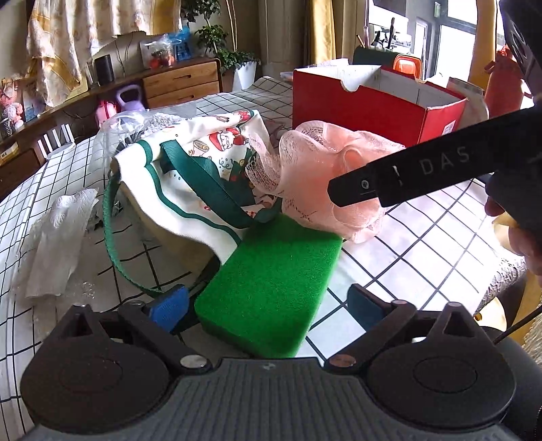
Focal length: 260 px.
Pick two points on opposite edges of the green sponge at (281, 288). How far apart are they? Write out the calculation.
Actual span ~ 6.8 cm
Endpoints: (226, 261), (318, 306)
Span in the image = sqrt((318 - 226)**2 + (306 - 261)**2) = 102 px
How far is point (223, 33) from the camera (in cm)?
138.9
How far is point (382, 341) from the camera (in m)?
0.068
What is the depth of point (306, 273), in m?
0.166
